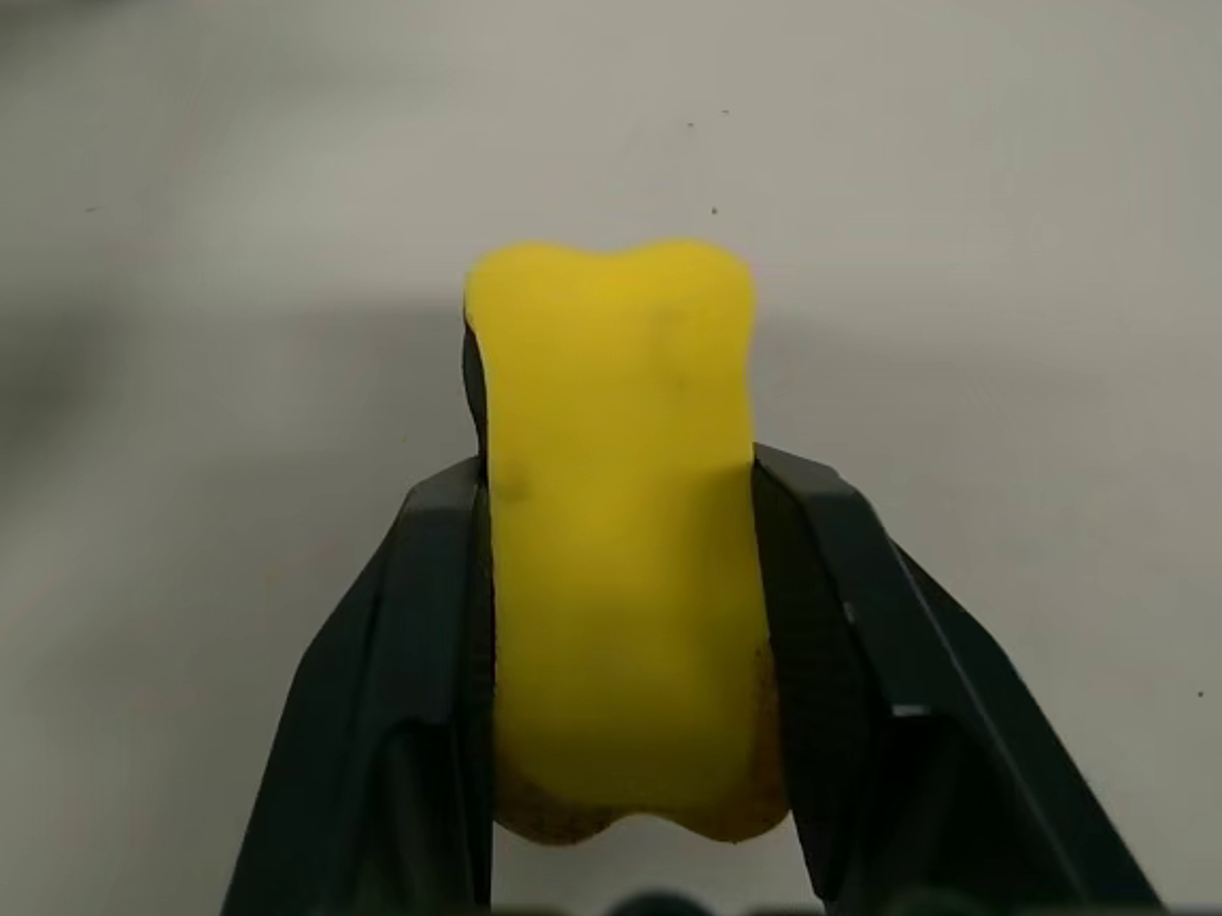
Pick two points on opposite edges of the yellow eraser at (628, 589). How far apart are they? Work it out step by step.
Actual size ≈ 6.3 cm
Edge pixels: (606, 254), (643, 814)
Apparent size = sqrt((643 - 606)^2 + (814 - 254)^2) = 561 px
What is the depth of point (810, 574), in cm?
7.1
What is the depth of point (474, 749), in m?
0.07
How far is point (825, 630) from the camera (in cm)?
6.8
